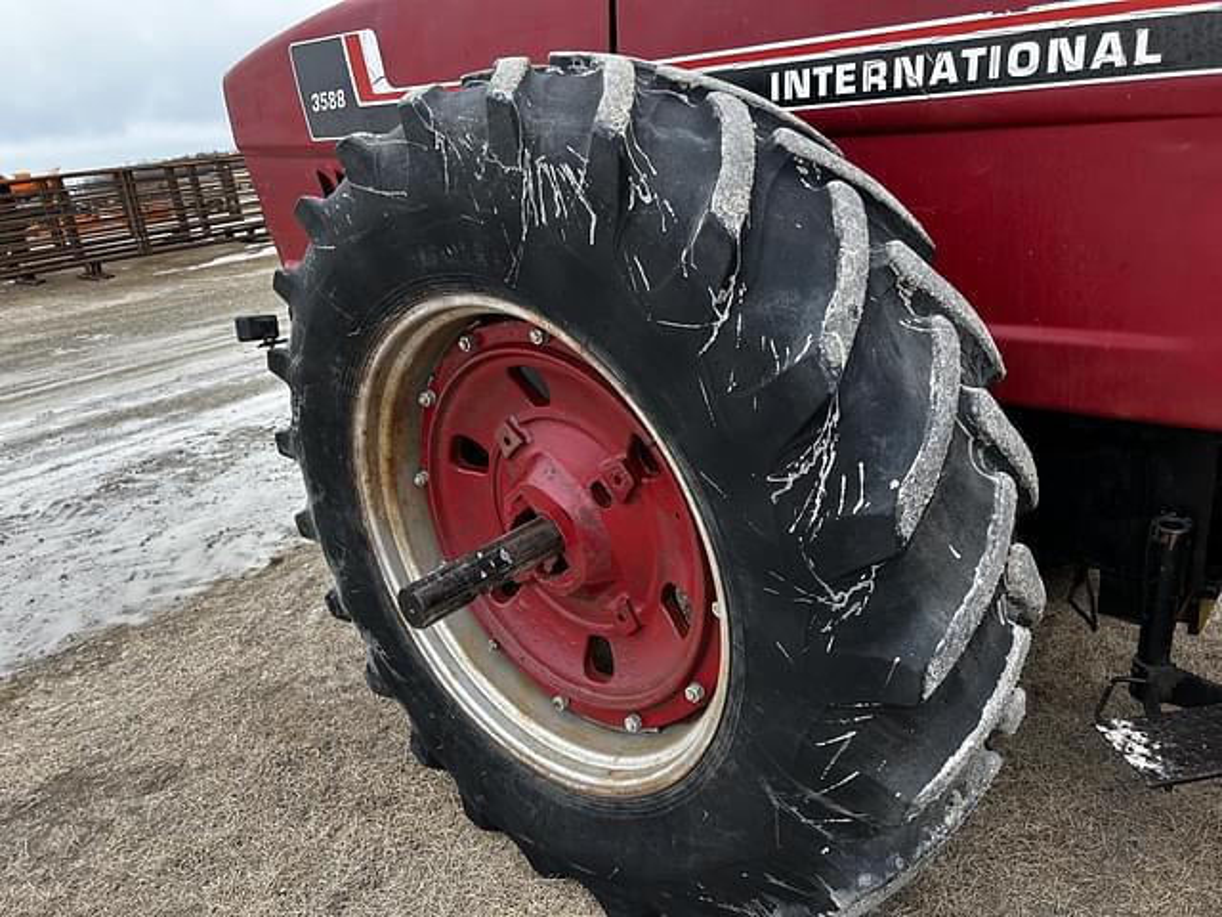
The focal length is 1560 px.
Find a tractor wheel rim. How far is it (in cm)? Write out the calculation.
Position in the image: (560, 484)
Endpoints: (419, 304), (671, 782)
Apparent size = √((671 - 419)² + (782 - 304)²) = 540 px
Actual size ≈ 99.0 cm
Depth = focal length × actual size / apparent size = 1560 × 99.0 / 540 = 286.0 cm
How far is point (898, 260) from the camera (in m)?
2.223
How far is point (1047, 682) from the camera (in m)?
3.468
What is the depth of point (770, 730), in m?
2.372
